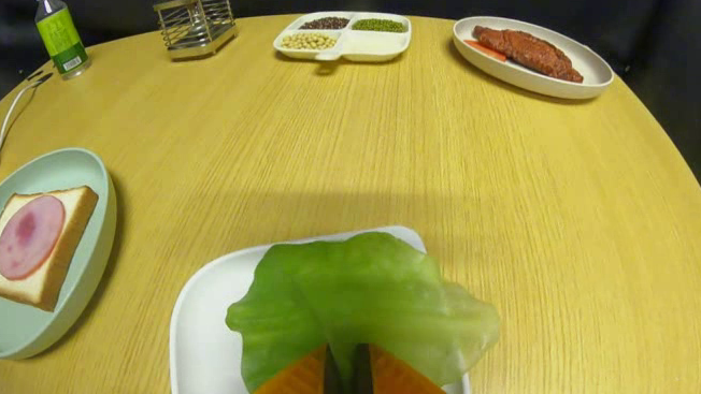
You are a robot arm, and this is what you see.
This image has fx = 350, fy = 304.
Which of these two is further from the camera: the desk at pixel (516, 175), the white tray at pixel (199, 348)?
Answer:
the desk
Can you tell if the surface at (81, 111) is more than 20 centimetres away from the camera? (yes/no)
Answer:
yes
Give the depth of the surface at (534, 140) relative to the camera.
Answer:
around 26.6 centimetres
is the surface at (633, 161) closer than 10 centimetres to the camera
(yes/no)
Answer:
no
